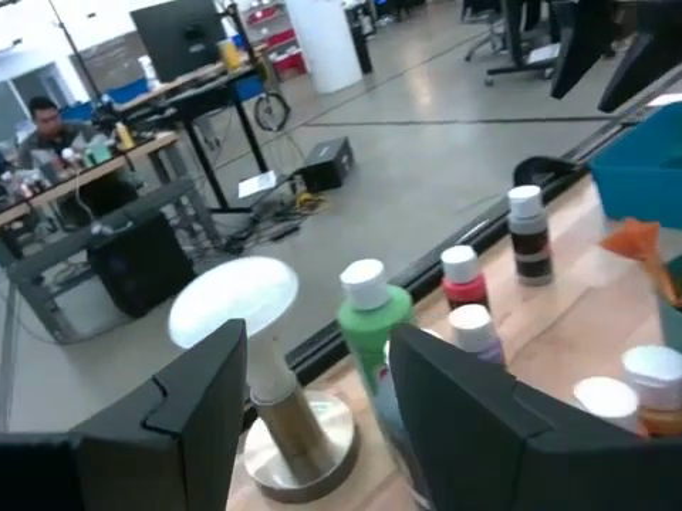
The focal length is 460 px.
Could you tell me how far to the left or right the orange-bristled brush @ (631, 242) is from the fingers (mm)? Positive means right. +164
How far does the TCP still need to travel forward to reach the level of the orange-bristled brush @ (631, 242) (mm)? 118
